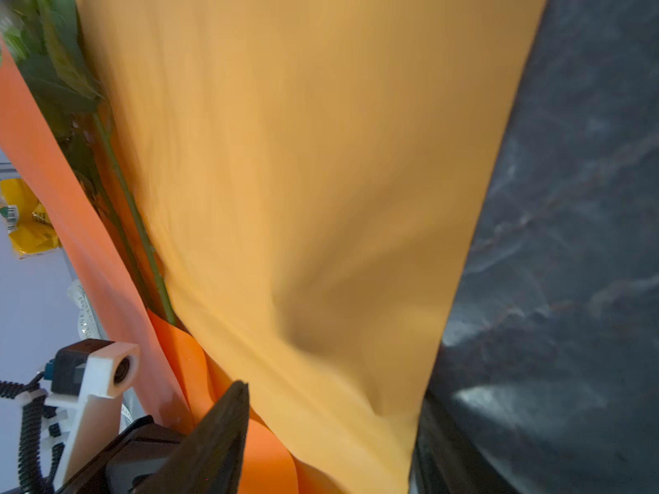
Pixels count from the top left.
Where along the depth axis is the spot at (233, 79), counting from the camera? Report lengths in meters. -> Approximately 0.088 m.
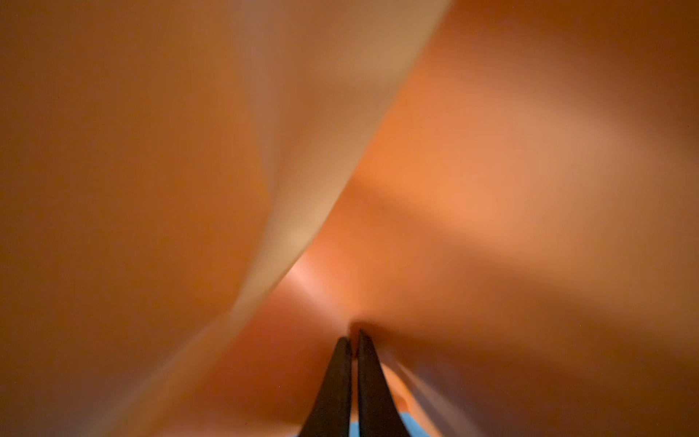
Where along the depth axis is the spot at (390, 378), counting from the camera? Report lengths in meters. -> Approximately 0.095 m.
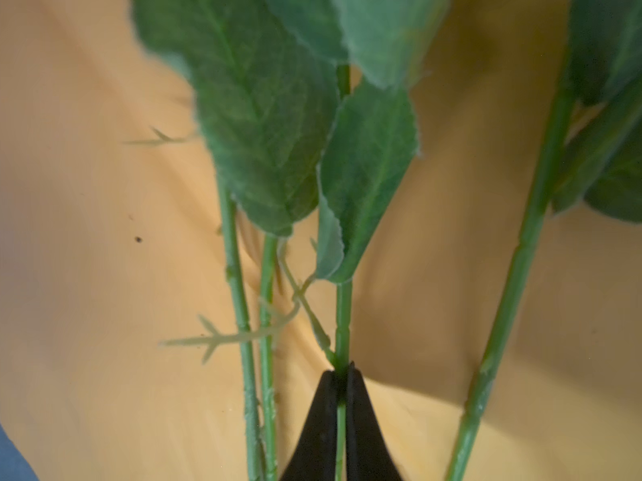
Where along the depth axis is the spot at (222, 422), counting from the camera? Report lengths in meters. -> Approximately 0.147 m.
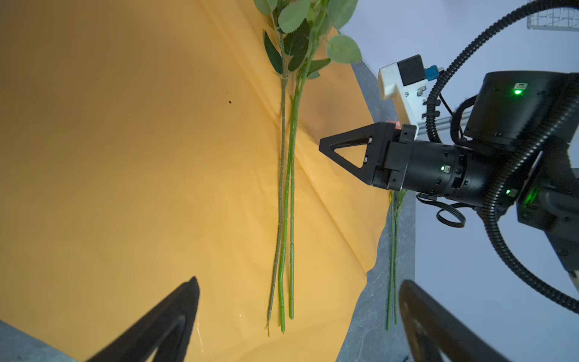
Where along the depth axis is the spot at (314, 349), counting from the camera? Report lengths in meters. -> Approximately 0.318 m.
